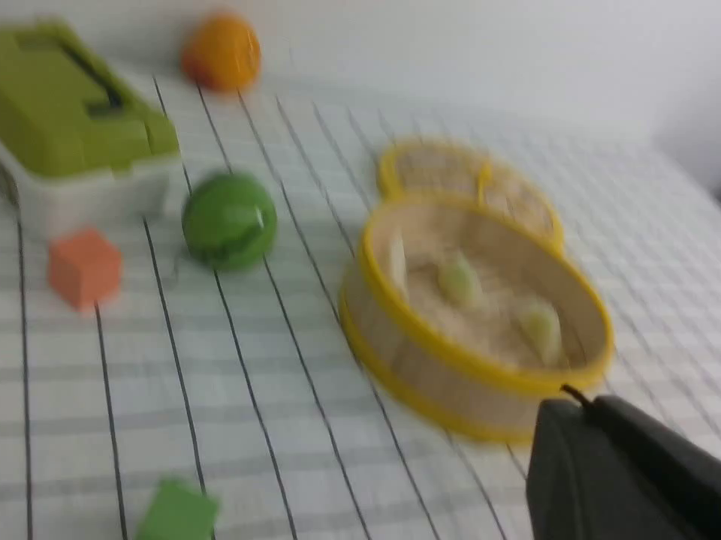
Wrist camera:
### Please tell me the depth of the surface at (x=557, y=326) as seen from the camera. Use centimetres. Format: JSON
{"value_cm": 58.6}

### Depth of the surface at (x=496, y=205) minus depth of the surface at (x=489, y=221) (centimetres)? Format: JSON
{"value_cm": 10.1}

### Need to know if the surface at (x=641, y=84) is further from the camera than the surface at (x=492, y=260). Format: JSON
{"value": true}

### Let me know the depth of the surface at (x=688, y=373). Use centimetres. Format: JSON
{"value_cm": 70.9}

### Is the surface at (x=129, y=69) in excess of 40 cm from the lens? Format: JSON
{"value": true}

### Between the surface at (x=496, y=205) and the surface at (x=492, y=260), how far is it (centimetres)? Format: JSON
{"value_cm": 12.1}

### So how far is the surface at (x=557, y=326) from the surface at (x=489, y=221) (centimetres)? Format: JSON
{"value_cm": 13.2}

